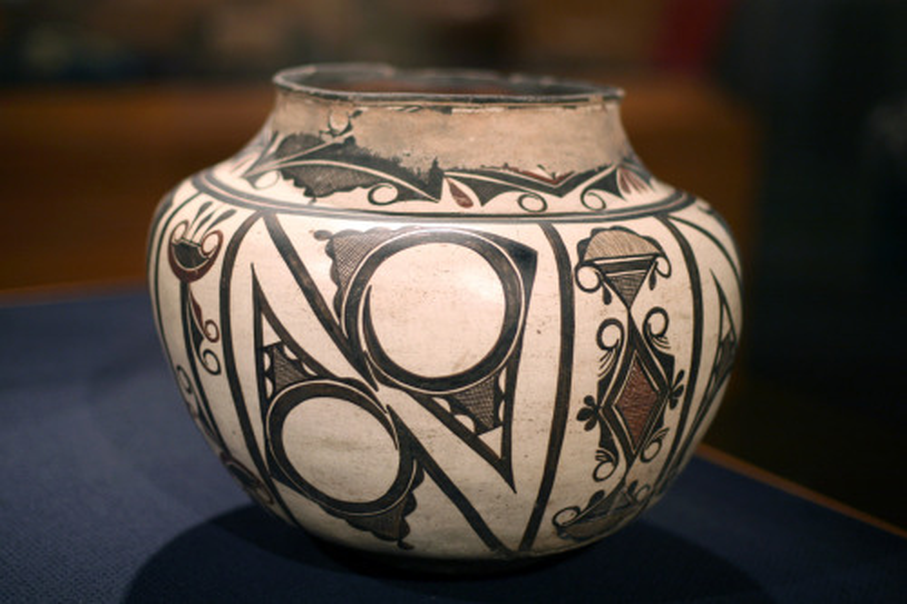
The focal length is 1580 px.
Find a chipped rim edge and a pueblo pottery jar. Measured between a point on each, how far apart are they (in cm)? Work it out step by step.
Chipped rim edge: at (447, 78), depth ≈ 99.2 cm
Pueblo pottery jar: at (443, 311), depth ≈ 76.3 cm
Gap across the image ≈ 14.4 cm
Depth gap = 99.2 − 76.3 = 22.9 cm
Straight-line distance = √(gap across the image² + depth gap²) = √(14.4² + 22.9²) = 27.1 cm
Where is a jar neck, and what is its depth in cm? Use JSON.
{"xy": [463, 131], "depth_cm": 81.9}
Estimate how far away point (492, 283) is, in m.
0.768
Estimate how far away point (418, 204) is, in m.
0.804
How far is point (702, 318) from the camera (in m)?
0.822
